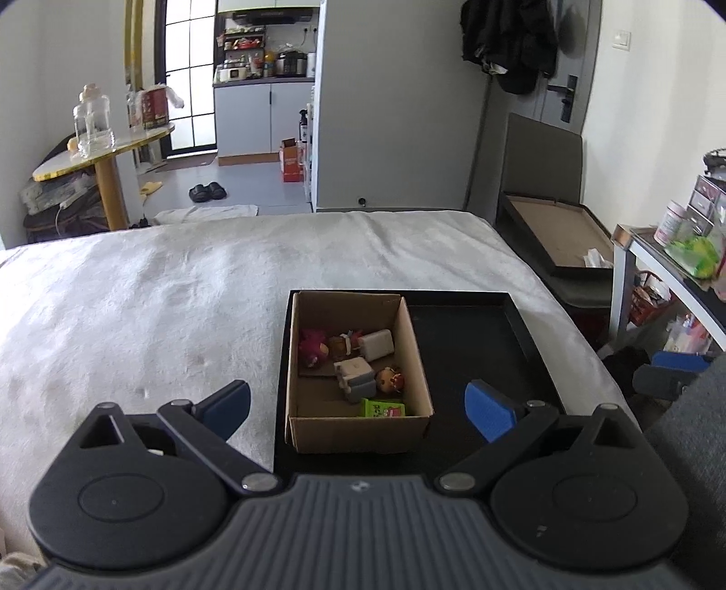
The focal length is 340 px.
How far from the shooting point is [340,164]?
5.551 feet

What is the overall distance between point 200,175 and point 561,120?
257.3 centimetres

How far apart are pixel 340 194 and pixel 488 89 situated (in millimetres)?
1049

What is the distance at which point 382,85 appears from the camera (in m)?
1.450

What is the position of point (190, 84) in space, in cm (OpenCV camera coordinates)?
(-160.4, -208.6, 244.5)

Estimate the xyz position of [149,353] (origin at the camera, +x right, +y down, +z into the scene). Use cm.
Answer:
(-33.8, 8.4, 47.0)

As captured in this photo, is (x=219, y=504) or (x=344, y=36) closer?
(x=219, y=504)

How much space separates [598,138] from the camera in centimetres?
89.0

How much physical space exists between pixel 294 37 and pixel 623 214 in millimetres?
2972

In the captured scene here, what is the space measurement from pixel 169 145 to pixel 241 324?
10.726 ft

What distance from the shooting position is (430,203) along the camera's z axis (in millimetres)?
1938

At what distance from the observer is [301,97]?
2.395 m

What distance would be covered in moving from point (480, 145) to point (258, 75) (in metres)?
1.971

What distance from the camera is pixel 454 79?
145.9 cm

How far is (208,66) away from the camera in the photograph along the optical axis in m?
2.381

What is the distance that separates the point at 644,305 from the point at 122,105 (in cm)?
235.5

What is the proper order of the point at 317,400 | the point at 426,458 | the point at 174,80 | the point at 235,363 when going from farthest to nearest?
the point at 174,80, the point at 235,363, the point at 317,400, the point at 426,458

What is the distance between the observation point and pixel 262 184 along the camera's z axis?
2.283m

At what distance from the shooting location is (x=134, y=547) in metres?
0.035

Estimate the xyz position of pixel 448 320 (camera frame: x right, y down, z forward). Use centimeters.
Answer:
(16.1, 3.3, 58.3)

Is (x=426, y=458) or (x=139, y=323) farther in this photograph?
(x=139, y=323)

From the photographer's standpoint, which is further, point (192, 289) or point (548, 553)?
point (192, 289)

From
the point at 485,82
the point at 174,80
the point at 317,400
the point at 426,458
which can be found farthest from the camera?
the point at 174,80
